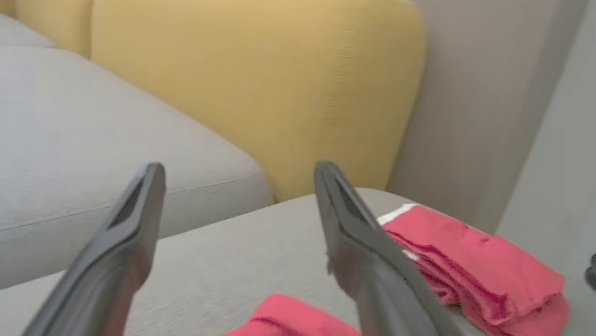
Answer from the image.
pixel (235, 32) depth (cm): 77.6
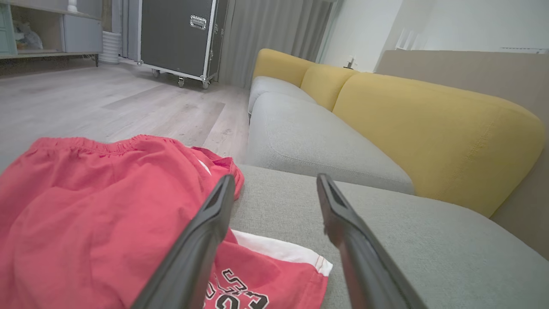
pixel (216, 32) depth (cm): 237.5
